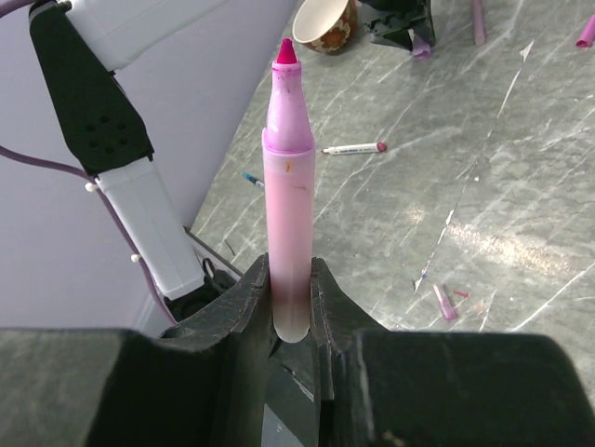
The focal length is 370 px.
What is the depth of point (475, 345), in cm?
3.3
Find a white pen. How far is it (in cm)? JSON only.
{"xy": [368, 148], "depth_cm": 51.9}
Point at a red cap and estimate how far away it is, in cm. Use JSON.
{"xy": [285, 56], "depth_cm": 9.0}
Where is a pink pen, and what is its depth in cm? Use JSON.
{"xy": [288, 140], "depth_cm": 9.5}
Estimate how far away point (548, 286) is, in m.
0.339
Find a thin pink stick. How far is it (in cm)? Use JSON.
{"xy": [476, 23], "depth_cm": 46.6}
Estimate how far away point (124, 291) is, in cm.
75.7
